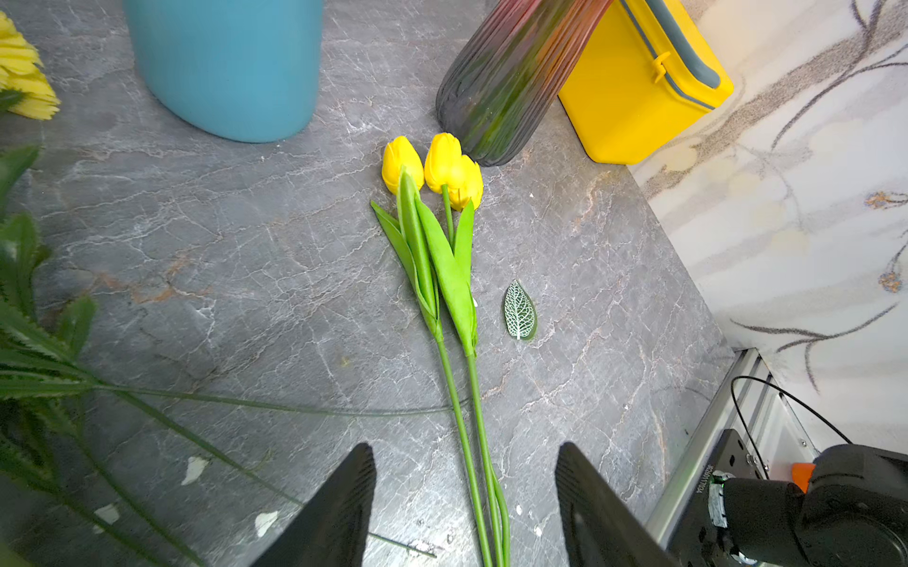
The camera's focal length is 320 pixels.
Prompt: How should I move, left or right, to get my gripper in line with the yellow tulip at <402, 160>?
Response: Left!

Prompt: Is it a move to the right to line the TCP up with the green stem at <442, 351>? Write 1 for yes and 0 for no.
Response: 0

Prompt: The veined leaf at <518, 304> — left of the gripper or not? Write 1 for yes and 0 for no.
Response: 0

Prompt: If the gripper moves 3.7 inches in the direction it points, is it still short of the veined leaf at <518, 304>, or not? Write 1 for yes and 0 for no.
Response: 1

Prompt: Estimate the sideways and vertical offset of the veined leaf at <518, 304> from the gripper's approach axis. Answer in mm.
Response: The gripper should go 52 millimeters right and 61 millimeters down.

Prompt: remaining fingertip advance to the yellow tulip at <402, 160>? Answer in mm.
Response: About 194 millimeters, forward only.

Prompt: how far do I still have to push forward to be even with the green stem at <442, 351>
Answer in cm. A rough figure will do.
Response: Around 12 centimeters forward.

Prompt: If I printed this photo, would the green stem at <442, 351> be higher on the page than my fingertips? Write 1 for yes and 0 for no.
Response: 1.

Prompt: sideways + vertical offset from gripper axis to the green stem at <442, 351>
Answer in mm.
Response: The in-plane displacement from the gripper axis to the green stem at <442, 351> amounts to 13 millimeters left and 57 millimeters down.

